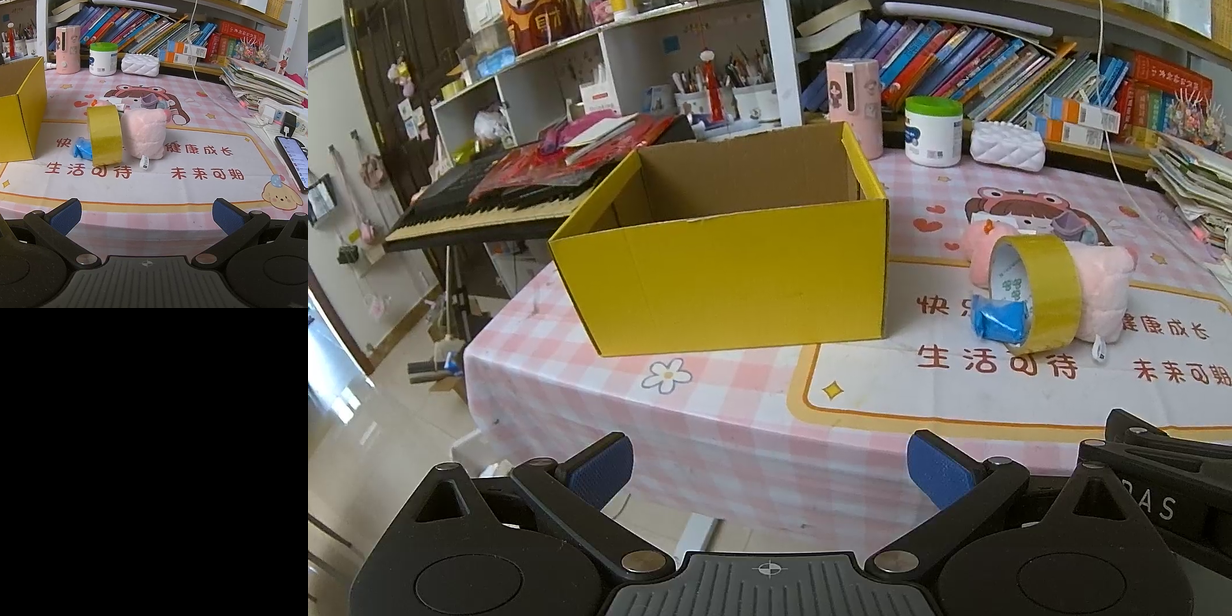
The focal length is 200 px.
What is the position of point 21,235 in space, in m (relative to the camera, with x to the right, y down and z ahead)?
(-0.059, 0.037, 0.071)

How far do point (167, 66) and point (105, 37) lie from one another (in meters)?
0.267

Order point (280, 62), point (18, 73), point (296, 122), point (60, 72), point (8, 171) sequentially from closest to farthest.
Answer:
1. point (8, 171)
2. point (18, 73)
3. point (296, 122)
4. point (60, 72)
5. point (280, 62)

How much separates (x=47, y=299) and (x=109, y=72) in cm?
65.2

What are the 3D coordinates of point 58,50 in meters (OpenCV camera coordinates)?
(-0.305, -0.333, 0.543)

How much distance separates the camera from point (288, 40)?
1.927 ft

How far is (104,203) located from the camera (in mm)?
260

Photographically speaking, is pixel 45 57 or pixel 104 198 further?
pixel 45 57

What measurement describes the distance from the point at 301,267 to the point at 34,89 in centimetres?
39.8

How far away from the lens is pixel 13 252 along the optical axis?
0.050m

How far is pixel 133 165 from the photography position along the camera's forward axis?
32.3 cm

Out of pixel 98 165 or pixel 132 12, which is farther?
pixel 132 12

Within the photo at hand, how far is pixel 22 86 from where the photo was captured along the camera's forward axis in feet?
0.782

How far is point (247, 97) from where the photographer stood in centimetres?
57.3

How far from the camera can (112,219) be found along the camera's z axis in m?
0.245

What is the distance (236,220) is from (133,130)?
0.723ft

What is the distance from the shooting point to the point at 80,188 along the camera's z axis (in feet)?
0.892

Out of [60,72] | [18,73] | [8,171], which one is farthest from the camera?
[60,72]

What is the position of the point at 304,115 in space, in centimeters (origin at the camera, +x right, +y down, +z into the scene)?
(46.1, -11.3, 48.9)

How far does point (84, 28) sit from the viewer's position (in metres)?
0.641

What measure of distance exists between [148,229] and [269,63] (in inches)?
33.68

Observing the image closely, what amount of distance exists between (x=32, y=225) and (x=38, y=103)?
355mm

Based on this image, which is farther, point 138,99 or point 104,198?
point 138,99
